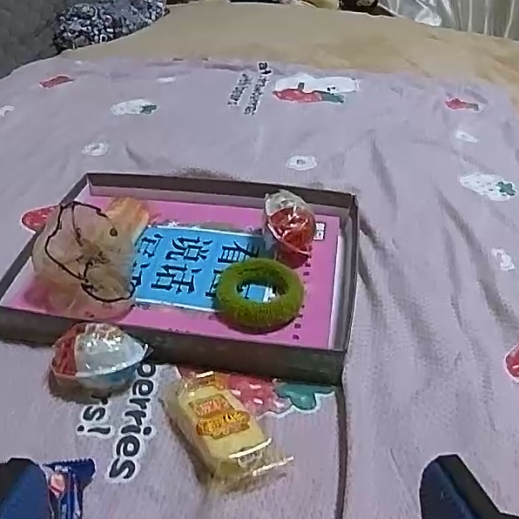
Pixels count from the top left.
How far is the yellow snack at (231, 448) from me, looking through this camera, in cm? Maybe 31.9 cm.
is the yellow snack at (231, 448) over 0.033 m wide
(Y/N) Y
